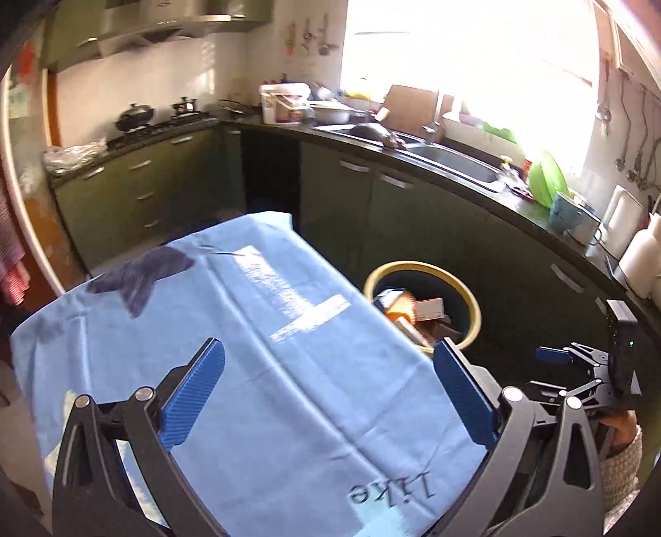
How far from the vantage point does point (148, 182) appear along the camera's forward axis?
1.31m

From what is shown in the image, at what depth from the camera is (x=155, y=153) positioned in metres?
1.24

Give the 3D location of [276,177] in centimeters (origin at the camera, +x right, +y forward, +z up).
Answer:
(-27.5, 127.3, 50.1)

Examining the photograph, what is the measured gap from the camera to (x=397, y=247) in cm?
90.2

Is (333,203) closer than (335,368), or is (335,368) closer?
(335,368)

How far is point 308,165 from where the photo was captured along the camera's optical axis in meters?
1.05

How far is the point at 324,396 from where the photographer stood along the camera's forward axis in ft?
0.86

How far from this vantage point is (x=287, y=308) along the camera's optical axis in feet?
1.17

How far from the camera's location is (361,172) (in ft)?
2.83

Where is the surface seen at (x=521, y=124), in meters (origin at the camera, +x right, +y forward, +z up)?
(0.875, 0.748, 0.664)

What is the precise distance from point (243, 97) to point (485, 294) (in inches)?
94.47

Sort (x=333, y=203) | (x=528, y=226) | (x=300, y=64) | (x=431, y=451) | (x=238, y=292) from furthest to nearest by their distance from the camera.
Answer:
1. (x=300, y=64)
2. (x=333, y=203)
3. (x=528, y=226)
4. (x=238, y=292)
5. (x=431, y=451)

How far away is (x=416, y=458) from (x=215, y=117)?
2050mm

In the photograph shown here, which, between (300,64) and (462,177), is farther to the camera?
(300,64)

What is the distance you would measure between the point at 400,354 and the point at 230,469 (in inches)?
9.71

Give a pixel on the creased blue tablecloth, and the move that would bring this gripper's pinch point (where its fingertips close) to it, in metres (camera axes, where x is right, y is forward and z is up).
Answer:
[231, 331], offset (-0.129, 0.188, -0.046)

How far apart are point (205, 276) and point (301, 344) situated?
0.20 m

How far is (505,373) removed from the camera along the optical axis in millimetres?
726
